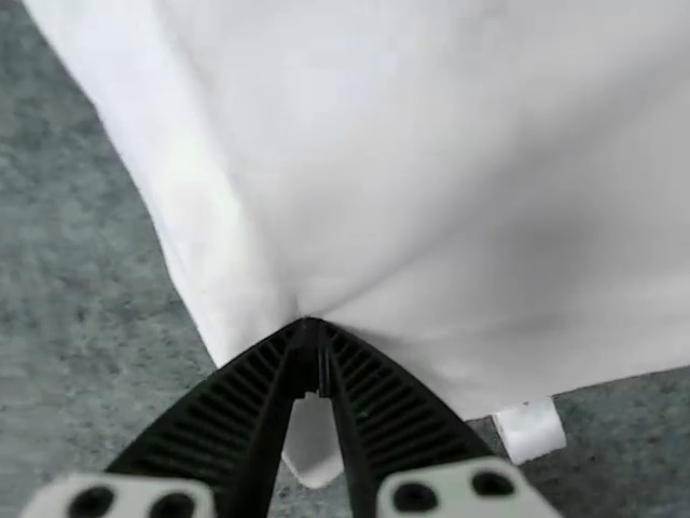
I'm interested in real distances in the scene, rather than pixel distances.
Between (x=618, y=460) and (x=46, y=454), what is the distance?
164 millimetres

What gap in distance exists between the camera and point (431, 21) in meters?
0.093

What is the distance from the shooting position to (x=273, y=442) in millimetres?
98

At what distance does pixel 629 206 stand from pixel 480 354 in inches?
1.91

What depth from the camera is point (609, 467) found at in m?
0.144

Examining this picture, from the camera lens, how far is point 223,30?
9.3 centimetres

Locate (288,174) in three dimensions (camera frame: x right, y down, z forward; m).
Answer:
(-0.009, -0.017, 0.105)

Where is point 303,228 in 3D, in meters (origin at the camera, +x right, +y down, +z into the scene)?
(-0.006, -0.006, 0.110)

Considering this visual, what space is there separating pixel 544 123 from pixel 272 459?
8.7cm

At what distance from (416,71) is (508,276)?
52 mm

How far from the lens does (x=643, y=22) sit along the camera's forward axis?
0.093m

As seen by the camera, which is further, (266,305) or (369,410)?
(266,305)

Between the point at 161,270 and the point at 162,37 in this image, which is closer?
the point at 162,37

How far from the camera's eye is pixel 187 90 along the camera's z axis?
0.320 feet

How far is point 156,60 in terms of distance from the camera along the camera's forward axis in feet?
0.313

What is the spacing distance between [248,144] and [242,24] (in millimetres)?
22

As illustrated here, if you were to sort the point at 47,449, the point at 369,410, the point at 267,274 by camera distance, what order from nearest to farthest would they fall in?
the point at 369,410, the point at 267,274, the point at 47,449

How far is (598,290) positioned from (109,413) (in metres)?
0.130

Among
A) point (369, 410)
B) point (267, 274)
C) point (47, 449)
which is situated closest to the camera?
point (369, 410)

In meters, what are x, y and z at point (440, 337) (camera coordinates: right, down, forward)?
(0.027, 0.021, 0.123)

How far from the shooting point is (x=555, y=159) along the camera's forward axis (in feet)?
0.343

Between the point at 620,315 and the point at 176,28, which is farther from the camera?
the point at 620,315

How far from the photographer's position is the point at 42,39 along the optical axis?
9.3 centimetres
